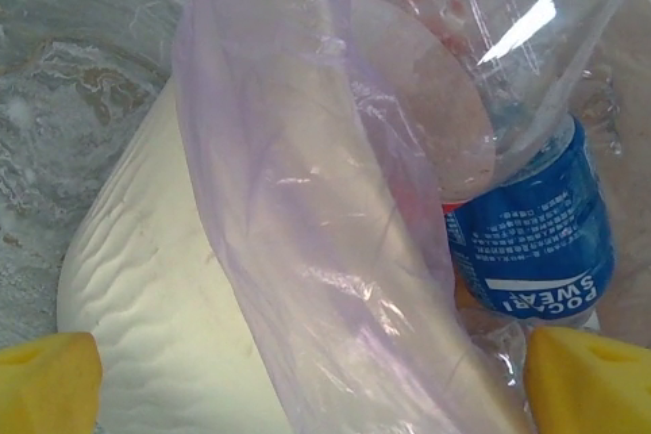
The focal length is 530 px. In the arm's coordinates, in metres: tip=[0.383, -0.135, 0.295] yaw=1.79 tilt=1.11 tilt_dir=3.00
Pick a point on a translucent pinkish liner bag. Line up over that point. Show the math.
Translucent pinkish liner bag: at (296, 175)
Going straight down, the gripper lands at: (309, 359)
Gap right in the image: about -0.014 m
Gap up in the image: about 0.025 m
Image right, in the arm's axes = (cos(yaw), sin(yaw)) = (cos(1.79), sin(1.79)) = (-0.217, 0.976)
Image up, in the arm's axes = (-sin(yaw), cos(yaw)) = (-0.976, -0.217)
Move = gap right * image right + gap up * image up = -0.014 * (-0.217, 0.976) + 0.025 * (-0.976, -0.217) = (-0.021, -0.019) m
Goal = tip + move = (0.383, -0.135) + (-0.021, -0.019) = (0.362, -0.154) m
Length of the move = sqrt((-0.021)^2 + (-0.019)^2) = 0.028 m
Lined up already (within 0.02 m)? 0.028 >= 0.02, so no
